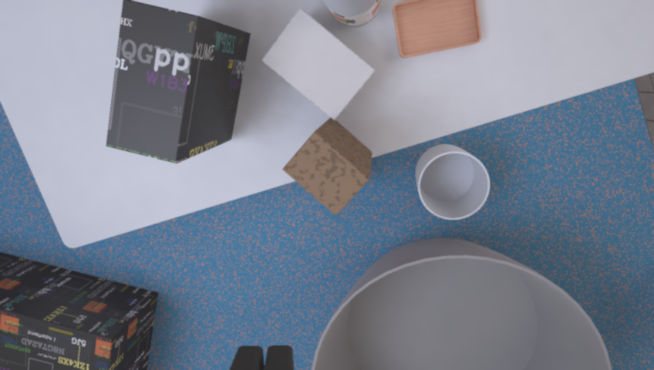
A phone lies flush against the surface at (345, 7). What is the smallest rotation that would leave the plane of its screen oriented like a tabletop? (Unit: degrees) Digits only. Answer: 70
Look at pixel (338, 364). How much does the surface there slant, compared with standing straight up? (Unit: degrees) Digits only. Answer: 13
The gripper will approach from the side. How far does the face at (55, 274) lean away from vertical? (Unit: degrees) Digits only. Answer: 0
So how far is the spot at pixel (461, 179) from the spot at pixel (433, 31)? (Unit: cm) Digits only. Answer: 13.6
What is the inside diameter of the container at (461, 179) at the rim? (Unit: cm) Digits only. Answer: 5.5
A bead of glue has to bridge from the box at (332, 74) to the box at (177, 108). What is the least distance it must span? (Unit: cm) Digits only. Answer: 2.7
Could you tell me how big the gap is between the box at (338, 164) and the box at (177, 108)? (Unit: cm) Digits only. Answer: 7.3
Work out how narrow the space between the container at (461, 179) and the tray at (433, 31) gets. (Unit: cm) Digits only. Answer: 8.2
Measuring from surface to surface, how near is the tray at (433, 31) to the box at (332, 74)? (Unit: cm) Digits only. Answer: 2.5
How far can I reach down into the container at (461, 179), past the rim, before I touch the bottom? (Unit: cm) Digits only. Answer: 5.0
